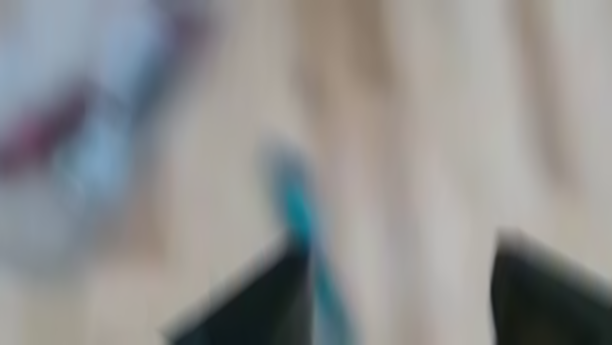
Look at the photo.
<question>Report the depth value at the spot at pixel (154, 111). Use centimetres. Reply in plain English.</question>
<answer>The spot at pixel (154, 111) sits 42.7 cm from the camera.</answer>
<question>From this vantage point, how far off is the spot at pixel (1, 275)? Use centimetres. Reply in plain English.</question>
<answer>The depth of the spot at pixel (1, 275) is 38.6 cm.</answer>
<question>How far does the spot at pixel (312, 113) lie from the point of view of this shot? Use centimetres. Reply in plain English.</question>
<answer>Along the camera's viewing axis, the spot at pixel (312, 113) is 44.4 cm out.</answer>
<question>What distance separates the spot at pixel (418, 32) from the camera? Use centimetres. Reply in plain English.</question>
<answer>From the lens, the spot at pixel (418, 32) is about 47.3 cm away.</answer>
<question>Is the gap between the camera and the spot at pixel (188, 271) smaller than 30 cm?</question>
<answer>No.</answer>
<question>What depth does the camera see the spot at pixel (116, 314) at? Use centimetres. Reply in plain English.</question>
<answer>The camera is separated from the spot at pixel (116, 314) by 39.0 cm.</answer>
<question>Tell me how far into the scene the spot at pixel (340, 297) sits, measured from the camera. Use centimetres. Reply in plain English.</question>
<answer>The spot at pixel (340, 297) sits 41.4 cm from the camera.</answer>
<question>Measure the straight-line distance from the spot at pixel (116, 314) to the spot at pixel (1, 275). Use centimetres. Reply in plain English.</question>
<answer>The real-world distance between the spot at pixel (116, 314) and the spot at pixel (1, 275) is approximately 7.2 cm.</answer>
